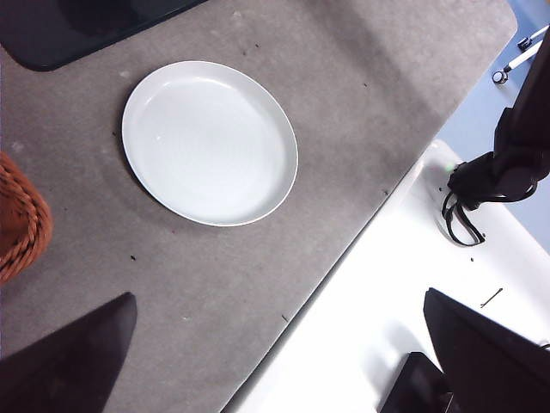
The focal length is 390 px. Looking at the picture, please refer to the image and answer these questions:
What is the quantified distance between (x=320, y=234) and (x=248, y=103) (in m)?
0.173

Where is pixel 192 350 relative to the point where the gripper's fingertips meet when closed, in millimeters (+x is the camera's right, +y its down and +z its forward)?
(-82, 100, 230)

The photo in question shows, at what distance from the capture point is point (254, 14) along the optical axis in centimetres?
50.9

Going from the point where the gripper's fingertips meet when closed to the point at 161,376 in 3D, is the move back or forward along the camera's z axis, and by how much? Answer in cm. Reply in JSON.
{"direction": "forward", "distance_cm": 21.4}

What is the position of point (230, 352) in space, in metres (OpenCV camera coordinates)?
(-0.048, 0.137, 0.368)

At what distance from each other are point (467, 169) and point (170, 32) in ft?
1.400

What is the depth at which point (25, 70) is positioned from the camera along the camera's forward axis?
362mm

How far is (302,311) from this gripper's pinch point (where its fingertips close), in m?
0.303

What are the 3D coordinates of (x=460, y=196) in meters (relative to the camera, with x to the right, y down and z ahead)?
(0.257, -0.015, 0.564)

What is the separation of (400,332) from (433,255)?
11.8 cm

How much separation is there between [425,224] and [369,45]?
0.282 metres

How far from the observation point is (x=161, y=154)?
39.1cm

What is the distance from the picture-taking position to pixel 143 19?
42.7cm

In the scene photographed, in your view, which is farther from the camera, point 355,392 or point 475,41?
point 475,41

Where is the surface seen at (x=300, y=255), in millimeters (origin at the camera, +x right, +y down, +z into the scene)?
(21, 53, 430)

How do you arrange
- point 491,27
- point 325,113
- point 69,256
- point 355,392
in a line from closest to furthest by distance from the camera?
point 69,256 < point 355,392 < point 325,113 < point 491,27

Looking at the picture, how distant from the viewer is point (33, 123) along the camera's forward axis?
0.352 meters

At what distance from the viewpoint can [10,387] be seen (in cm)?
7.3

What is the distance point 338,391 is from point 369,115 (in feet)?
1.163

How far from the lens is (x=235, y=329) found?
37.6cm

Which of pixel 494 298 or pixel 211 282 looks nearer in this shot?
pixel 211 282

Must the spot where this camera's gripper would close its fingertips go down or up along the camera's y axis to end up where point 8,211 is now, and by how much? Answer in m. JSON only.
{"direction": "up", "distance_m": 0.027}

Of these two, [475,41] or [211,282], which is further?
[475,41]

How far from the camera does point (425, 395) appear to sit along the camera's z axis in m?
0.443

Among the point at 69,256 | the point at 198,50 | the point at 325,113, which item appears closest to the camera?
the point at 69,256

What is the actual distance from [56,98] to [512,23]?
0.873 meters

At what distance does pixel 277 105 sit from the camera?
0.455 m
